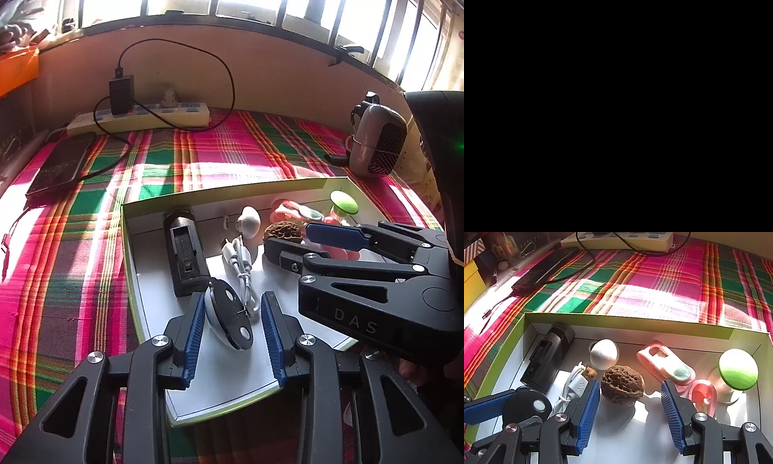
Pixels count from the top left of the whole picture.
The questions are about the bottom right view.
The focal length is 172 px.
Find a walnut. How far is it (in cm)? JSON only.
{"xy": [622, 385], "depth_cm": 11.3}
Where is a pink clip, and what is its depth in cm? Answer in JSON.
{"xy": [664, 364], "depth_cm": 12.3}
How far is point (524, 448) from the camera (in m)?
0.061
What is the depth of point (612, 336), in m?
0.157
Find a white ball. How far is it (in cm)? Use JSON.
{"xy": [603, 354], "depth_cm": 13.3}
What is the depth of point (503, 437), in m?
0.055
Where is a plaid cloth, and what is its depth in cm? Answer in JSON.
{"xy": [657, 284], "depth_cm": 22.4}
